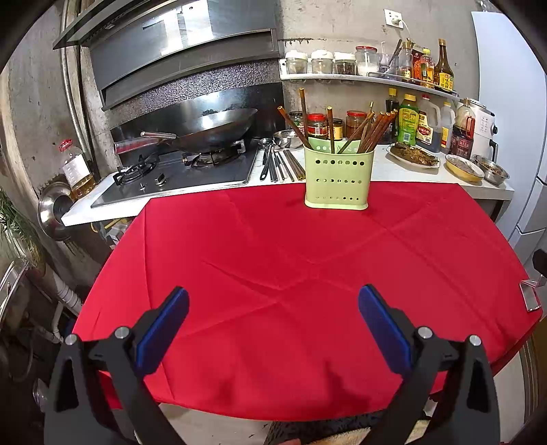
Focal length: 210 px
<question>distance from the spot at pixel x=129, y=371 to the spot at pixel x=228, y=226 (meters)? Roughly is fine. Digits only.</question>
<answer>0.39</answer>
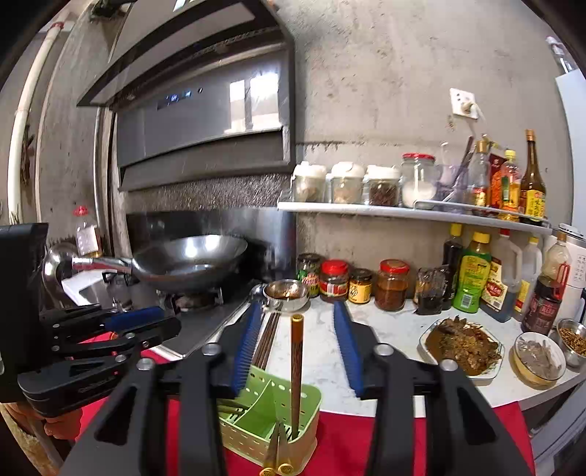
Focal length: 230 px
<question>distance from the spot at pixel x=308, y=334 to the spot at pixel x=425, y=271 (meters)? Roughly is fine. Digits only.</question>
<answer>0.36</answer>
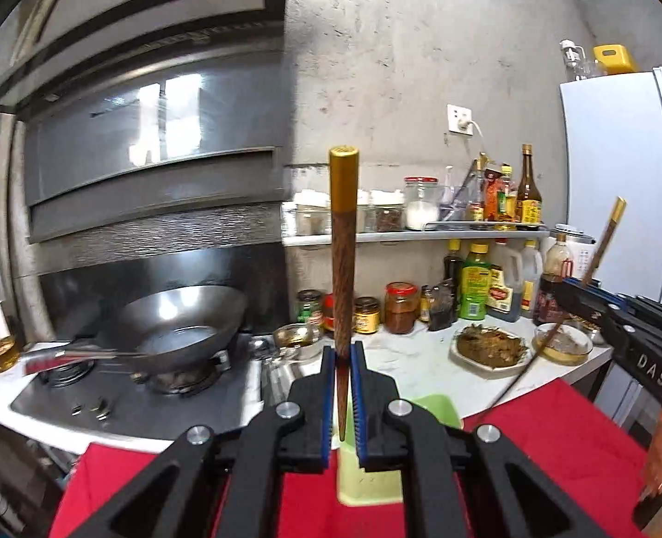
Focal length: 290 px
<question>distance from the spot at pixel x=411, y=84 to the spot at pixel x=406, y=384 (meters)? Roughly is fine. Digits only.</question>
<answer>0.79</answer>
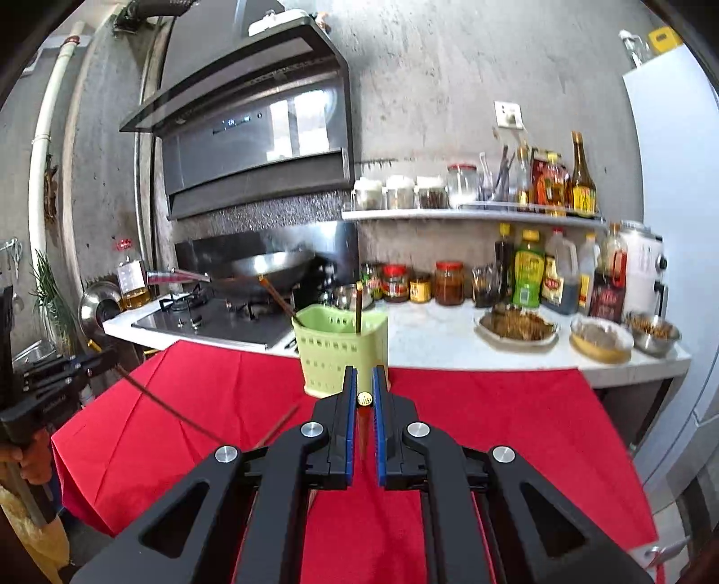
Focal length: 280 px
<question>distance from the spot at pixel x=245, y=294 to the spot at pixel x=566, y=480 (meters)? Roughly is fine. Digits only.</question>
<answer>0.80</answer>
